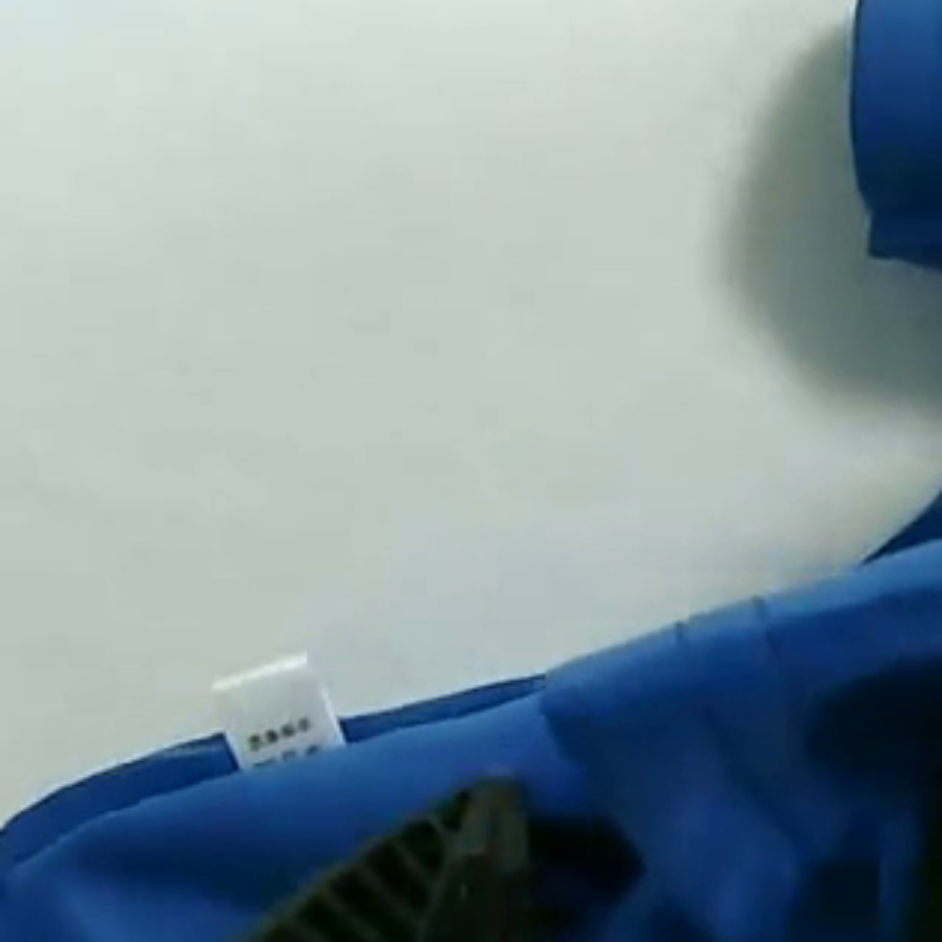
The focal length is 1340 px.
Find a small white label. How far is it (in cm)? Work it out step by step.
Location: (278, 707)
Endpoints: (224, 731), (325, 697)
Size in the image = sqrt((325 - 224)**2 + (731 - 697)**2) = 107 px
Real size ~ 1.6 cm
Depth = focal length * real size / size in the image = 1340 * 1.6 / 107 = 20.0 cm
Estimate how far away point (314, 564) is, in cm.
20.8
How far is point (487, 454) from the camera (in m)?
0.209
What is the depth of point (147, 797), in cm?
19.9
